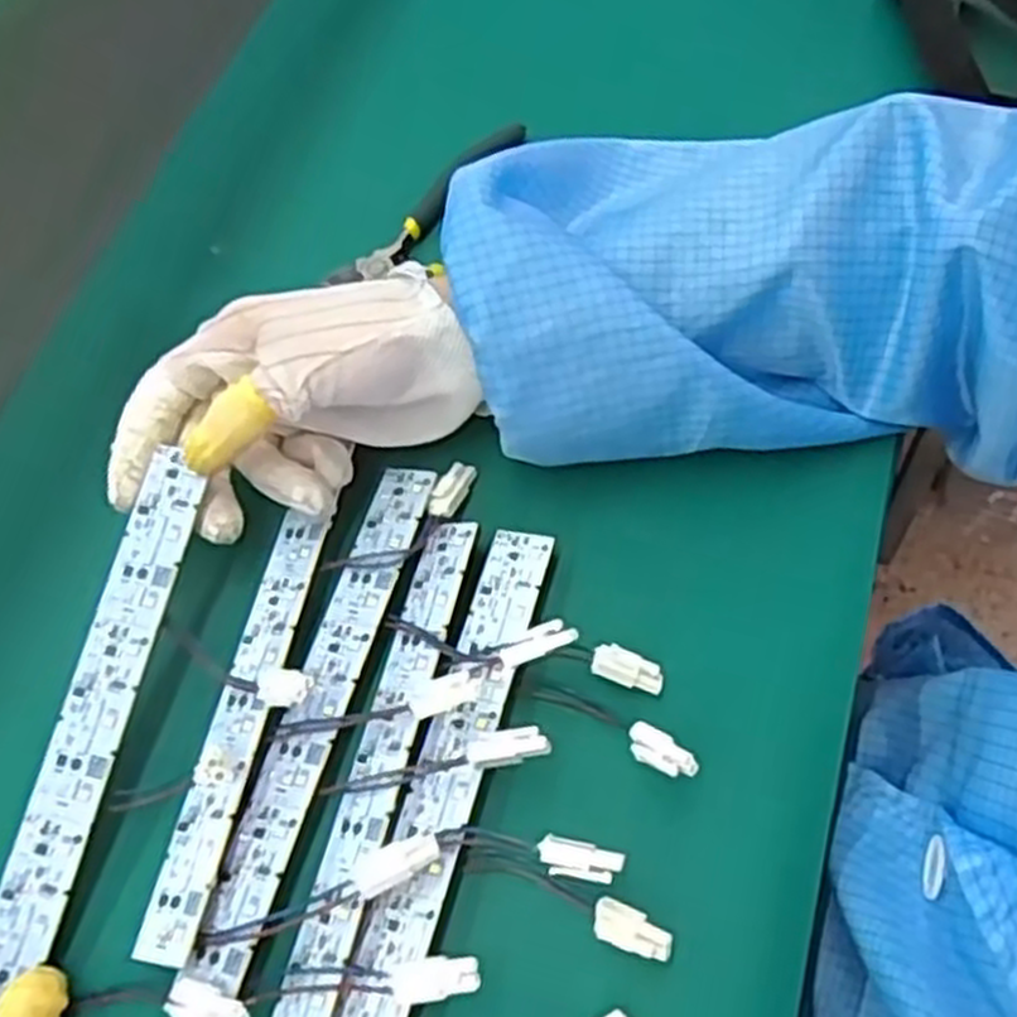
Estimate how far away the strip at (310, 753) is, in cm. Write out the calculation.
Opposite edges: (409, 470), (208, 983)
Actual span ≈ 19.4 cm
Span in the image = √((409 − 208)² + (983 − 470)²) = 551 px
Focal length ≈ 1000 px
Distance from the camera = focal length × actual span ÷ span in the image = 1000 × 19.4 ÷ 551 = 35.2 cm
